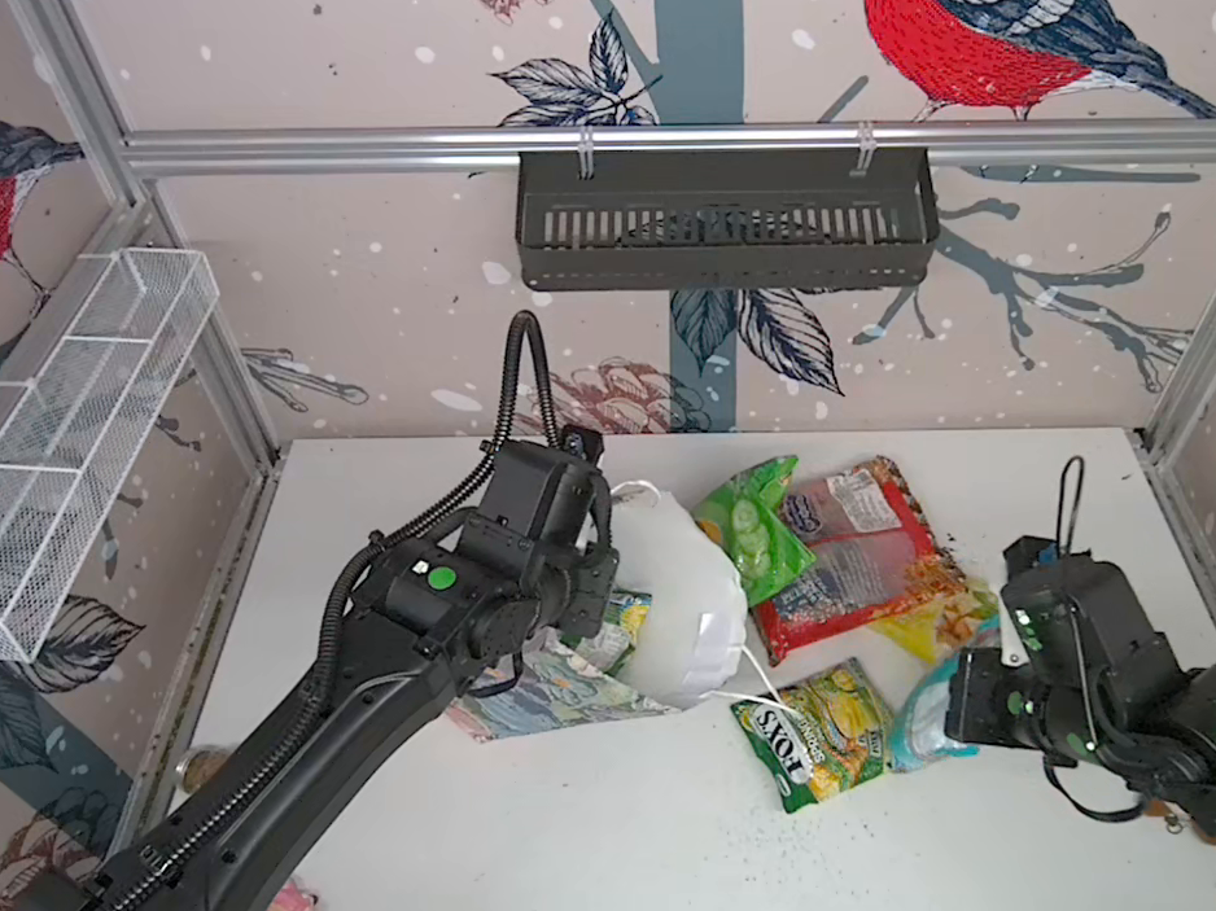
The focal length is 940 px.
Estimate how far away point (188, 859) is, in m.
0.42
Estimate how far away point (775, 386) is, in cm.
122.6
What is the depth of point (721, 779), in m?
0.94
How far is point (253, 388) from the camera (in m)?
1.21
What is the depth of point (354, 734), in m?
0.47
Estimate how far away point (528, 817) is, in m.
0.91
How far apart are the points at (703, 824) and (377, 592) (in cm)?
50.1
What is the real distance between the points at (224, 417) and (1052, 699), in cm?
104.1
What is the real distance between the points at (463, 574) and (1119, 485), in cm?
95.5
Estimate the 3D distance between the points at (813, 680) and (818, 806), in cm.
13.6
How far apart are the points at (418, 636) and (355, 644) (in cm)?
3.2
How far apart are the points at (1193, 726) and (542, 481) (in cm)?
37.5
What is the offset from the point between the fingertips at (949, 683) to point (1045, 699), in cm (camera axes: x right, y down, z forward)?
1.5, -1.6, -15.2
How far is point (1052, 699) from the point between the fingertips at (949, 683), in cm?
16.1
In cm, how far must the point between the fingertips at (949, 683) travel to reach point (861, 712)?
20.9
